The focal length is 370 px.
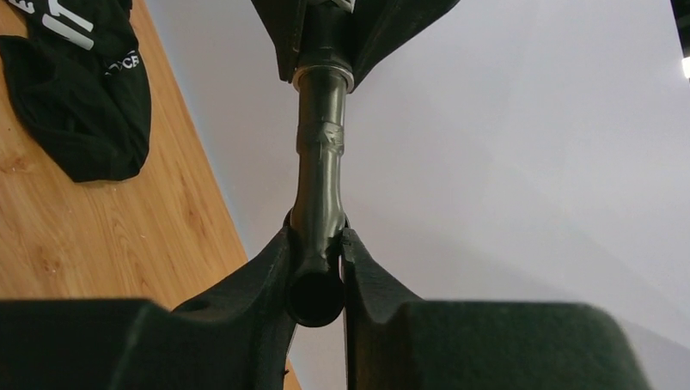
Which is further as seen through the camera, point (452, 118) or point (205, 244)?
point (452, 118)

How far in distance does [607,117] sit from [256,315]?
0.851 meters

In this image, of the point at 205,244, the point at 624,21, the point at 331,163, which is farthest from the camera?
the point at 624,21

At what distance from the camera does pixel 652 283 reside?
77.6cm

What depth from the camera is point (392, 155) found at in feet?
2.424

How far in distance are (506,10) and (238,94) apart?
54.0 centimetres

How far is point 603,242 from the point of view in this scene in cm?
76.4

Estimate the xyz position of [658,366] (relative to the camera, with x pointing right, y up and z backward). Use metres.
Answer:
(0.664, -0.363, -0.804)

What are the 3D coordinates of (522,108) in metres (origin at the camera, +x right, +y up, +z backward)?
(0.345, 0.168, -0.724)

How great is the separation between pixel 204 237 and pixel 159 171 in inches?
5.20

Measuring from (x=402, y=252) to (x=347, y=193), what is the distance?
0.166 metres

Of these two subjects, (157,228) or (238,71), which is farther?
(238,71)

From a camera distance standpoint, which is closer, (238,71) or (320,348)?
(238,71)

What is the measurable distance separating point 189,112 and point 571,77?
74.7cm

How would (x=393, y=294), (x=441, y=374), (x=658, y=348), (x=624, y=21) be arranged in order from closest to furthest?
(x=441, y=374)
(x=393, y=294)
(x=624, y=21)
(x=658, y=348)

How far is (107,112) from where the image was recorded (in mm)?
394

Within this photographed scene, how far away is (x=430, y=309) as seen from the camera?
35 mm

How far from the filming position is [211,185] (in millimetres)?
696

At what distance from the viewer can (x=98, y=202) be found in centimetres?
38.5

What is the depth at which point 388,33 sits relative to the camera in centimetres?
13.1

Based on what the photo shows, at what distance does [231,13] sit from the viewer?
0.700 m

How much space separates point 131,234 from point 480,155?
620mm

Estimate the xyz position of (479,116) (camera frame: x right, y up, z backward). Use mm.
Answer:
(262, 154, -727)
